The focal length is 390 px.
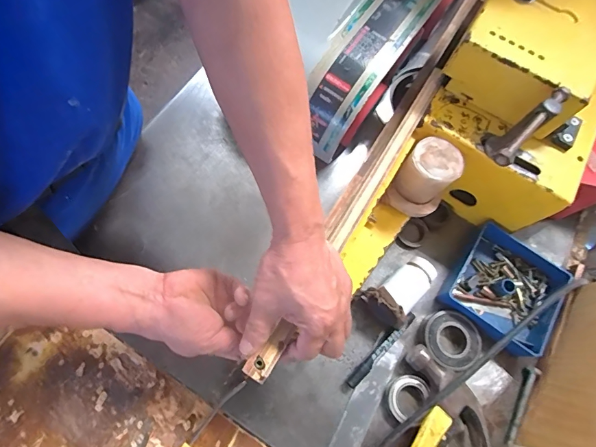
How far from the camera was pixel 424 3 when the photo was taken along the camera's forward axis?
549mm

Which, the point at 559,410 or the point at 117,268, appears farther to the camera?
the point at 559,410

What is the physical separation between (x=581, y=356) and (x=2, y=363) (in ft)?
2.42

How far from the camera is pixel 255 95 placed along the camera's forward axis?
0.30 m

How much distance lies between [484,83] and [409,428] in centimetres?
43.2

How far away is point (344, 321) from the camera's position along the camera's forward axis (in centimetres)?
38.7

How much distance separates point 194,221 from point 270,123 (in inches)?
11.19

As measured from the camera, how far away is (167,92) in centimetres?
161.4

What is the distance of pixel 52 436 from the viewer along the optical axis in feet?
1.48

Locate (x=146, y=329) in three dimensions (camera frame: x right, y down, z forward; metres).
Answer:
(-0.149, 0.103, 0.371)

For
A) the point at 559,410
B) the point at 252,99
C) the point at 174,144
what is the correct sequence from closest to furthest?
the point at 252,99
the point at 559,410
the point at 174,144

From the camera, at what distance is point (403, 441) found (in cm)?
50.4

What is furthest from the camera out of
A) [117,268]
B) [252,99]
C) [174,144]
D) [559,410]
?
[174,144]

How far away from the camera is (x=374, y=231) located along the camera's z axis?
0.54 meters

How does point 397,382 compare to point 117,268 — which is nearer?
point 117,268

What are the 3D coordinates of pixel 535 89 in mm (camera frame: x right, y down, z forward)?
(268, -153, 455)

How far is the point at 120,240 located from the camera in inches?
21.05

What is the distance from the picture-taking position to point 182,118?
2.013 feet

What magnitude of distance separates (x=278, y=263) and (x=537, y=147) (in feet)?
1.26

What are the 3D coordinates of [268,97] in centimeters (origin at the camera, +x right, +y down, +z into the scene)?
(-2.5, -10.2, 30.6)

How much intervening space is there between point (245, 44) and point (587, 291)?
581 millimetres

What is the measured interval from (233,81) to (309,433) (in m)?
0.42

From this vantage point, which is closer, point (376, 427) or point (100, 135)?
point (100, 135)
